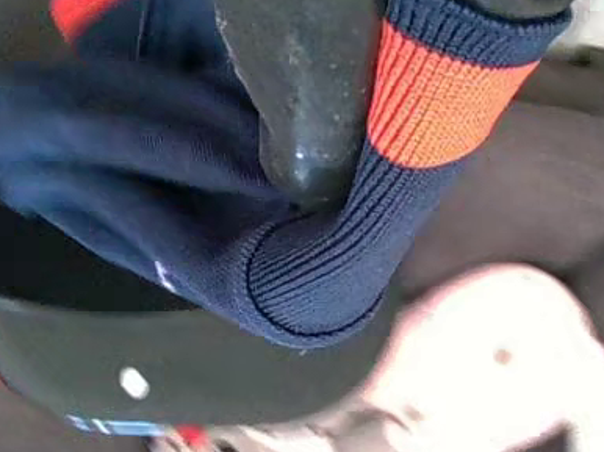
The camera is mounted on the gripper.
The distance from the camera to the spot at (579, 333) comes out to 0.904 m.
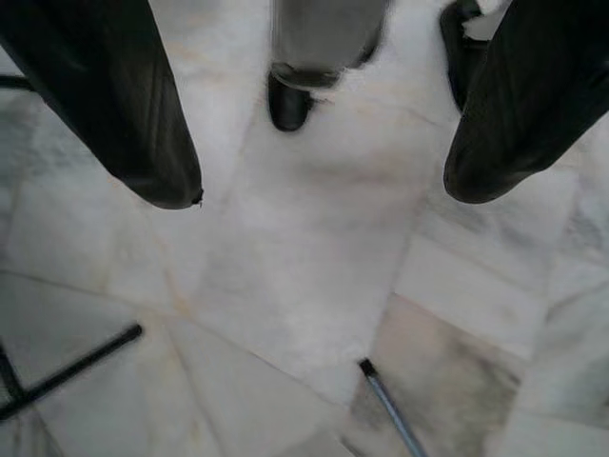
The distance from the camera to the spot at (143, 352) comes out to 0.656 m.
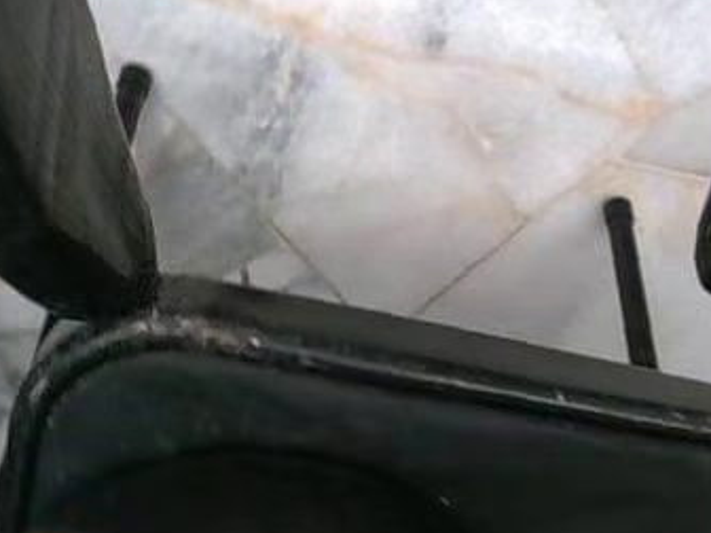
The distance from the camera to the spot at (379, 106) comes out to 0.671 m.
